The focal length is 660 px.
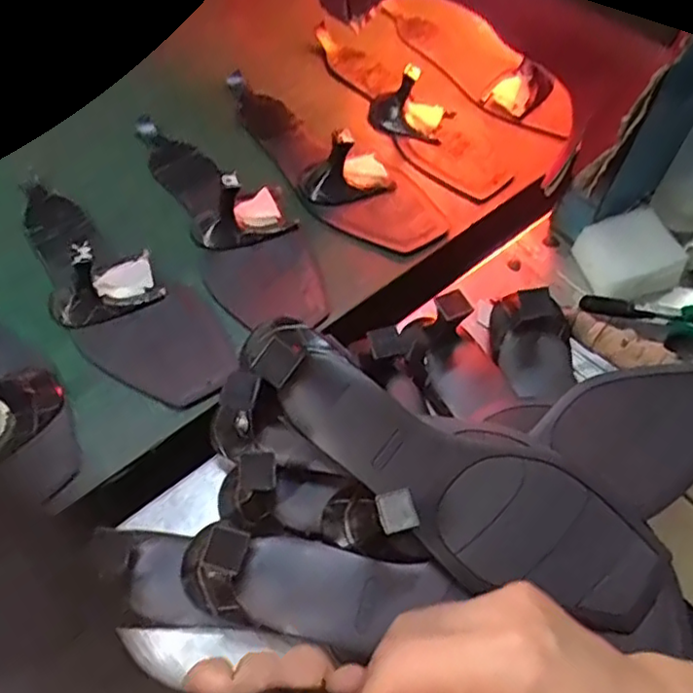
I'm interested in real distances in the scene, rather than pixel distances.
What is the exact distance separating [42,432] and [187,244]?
0.596ft

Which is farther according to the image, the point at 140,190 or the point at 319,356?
the point at 140,190

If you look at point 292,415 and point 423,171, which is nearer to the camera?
point 292,415

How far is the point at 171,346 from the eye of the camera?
18.81 inches

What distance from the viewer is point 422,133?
608mm

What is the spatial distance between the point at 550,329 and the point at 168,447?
0.909 ft

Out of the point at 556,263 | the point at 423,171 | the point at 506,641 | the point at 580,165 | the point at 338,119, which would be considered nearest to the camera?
the point at 506,641

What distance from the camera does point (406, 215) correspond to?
21.74 inches

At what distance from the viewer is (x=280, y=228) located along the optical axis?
1.743ft

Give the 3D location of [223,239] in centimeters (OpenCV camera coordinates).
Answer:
(-9.7, -8.4, 52.4)

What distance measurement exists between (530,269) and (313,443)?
25.0cm

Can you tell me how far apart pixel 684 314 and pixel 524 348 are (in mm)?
127

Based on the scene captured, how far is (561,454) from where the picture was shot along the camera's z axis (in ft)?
1.293

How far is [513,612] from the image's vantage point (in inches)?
9.46

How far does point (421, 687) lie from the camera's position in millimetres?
234

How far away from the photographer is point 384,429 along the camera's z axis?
0.372 metres

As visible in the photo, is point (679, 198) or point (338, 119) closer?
point (679, 198)

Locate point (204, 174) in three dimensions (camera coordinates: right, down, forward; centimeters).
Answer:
(-12.2, -14.8, 57.1)

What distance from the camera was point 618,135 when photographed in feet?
1.431

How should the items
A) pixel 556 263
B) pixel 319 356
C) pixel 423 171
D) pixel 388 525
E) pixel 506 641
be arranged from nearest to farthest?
pixel 506 641
pixel 388 525
pixel 319 356
pixel 556 263
pixel 423 171

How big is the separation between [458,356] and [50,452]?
0.894 feet

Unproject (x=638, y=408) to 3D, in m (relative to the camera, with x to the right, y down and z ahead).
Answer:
(0.189, 0.040, 0.429)

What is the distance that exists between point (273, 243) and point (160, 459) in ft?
0.620
